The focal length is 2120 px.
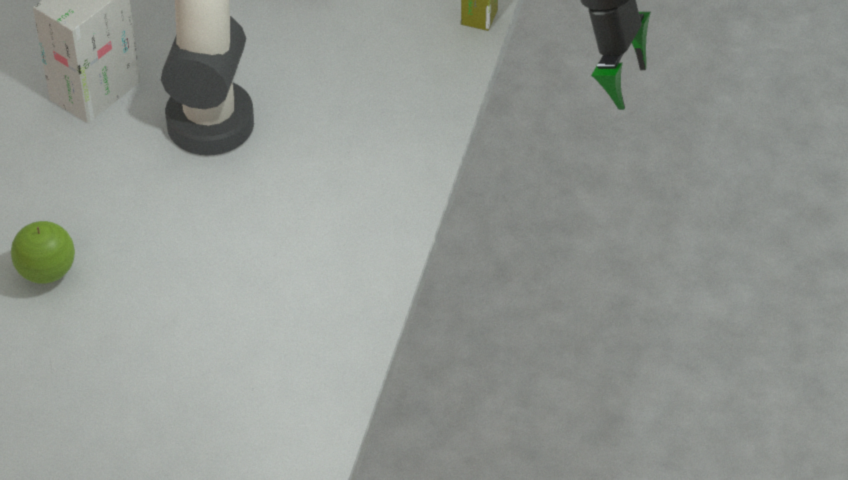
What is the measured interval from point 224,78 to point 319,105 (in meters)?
0.197

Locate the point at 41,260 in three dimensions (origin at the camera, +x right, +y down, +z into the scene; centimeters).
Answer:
(-45.6, 2.4, 252.2)

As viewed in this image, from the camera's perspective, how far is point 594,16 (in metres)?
2.456

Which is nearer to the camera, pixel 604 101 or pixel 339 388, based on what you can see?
pixel 339 388

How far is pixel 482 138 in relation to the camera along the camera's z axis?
3.857 metres

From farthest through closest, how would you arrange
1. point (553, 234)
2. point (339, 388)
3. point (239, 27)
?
1. point (553, 234)
2. point (239, 27)
3. point (339, 388)

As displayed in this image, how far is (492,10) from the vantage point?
112.53 inches

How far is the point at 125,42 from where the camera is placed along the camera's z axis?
2729 millimetres

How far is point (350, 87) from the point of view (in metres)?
2.796

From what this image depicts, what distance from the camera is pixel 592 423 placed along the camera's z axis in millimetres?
3438

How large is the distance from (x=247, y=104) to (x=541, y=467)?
944 millimetres

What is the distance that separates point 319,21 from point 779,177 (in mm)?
1219

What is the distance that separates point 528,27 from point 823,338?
2.925 ft

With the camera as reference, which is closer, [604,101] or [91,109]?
[91,109]

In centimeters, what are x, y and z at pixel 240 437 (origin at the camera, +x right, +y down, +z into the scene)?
(-21.0, 22.6, 242.3)

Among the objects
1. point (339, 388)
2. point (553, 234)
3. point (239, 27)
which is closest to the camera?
point (339, 388)

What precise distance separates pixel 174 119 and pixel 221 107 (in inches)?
2.64

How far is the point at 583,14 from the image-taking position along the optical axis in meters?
4.075

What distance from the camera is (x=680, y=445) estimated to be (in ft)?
11.187

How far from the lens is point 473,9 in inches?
112.02

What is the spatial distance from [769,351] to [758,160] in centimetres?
43.8

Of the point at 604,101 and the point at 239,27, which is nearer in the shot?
the point at 239,27

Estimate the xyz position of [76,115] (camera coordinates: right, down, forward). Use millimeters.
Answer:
(-453, -162, 2755)
